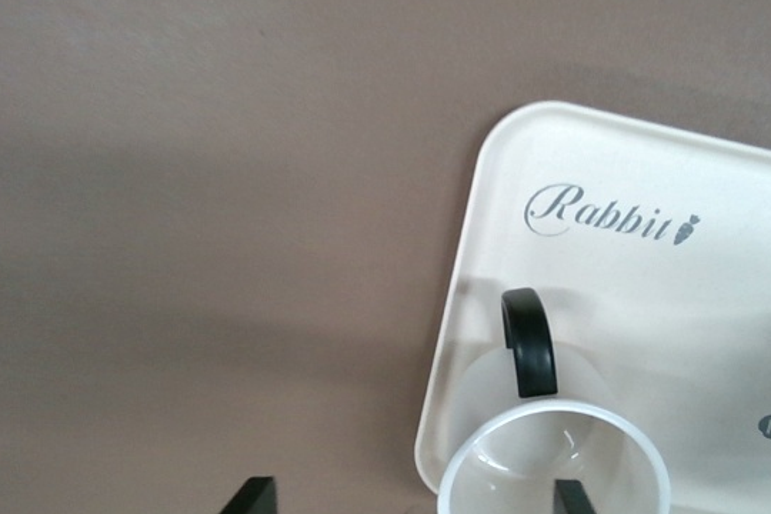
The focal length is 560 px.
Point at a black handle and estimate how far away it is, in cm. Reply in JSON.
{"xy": [527, 341], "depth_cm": 22.3}
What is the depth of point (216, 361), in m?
0.304
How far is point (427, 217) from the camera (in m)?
0.281
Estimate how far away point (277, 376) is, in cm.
30.6
